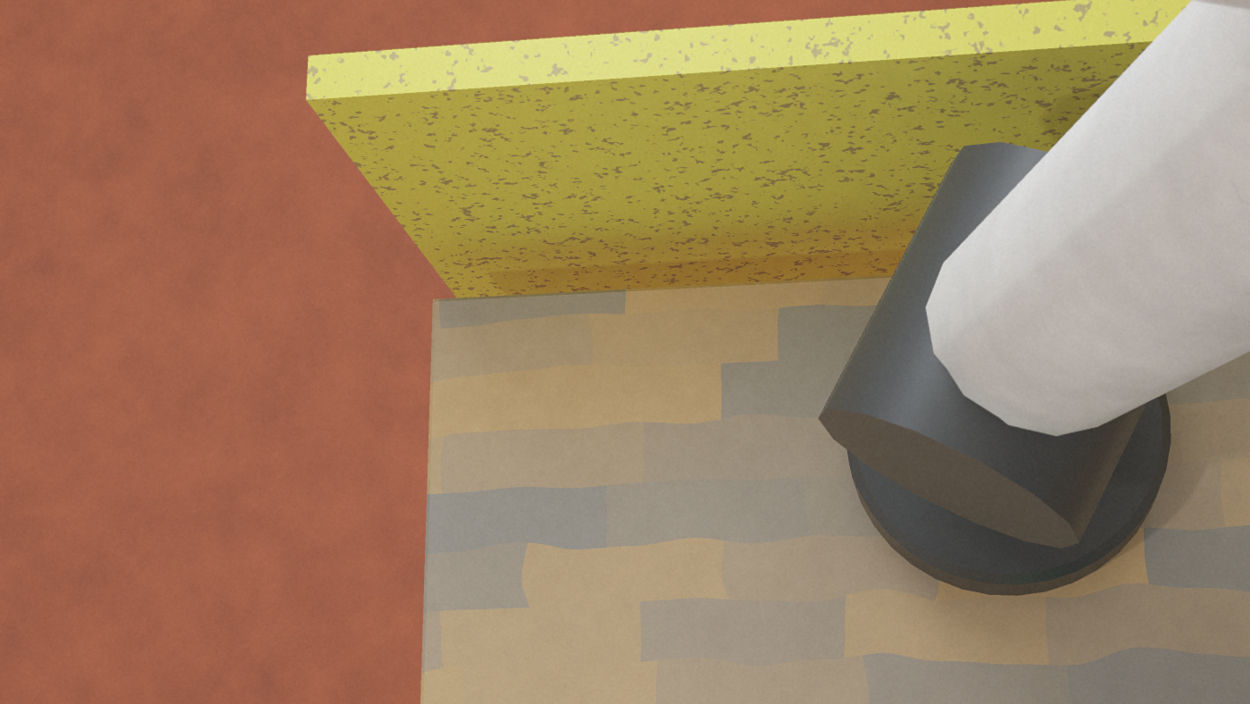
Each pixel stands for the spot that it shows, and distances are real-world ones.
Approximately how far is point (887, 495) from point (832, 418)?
129 millimetres

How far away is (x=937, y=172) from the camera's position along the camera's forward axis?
88.9cm

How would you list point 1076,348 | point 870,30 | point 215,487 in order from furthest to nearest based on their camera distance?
point 215,487 → point 870,30 → point 1076,348

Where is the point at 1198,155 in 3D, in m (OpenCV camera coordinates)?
(0.129, -0.044, 0.442)

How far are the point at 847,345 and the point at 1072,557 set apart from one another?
15.0cm

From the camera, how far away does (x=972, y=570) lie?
84.9 cm

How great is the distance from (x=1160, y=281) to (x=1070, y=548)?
0.362 metres

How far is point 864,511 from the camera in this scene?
899 mm

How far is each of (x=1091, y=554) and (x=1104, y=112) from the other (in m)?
0.369

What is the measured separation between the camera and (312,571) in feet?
5.584

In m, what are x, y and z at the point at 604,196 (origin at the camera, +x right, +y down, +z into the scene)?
(-0.009, -0.073, 0.916)

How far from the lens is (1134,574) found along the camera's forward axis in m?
0.871

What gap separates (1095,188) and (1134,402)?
14.8 cm

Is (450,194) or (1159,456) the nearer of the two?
(1159,456)

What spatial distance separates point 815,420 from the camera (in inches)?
36.02

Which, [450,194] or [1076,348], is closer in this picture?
[1076,348]

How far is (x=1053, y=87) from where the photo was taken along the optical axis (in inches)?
31.56

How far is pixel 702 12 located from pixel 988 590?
1025 mm

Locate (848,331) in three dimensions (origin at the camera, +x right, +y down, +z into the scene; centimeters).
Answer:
(10.5, -1.0, 92.5)

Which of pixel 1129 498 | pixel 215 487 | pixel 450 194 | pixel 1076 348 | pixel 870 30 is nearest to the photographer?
pixel 1076 348

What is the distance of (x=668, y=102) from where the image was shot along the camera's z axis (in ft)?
2.677

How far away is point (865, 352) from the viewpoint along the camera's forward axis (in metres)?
0.734

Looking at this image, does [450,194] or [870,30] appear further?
[450,194]
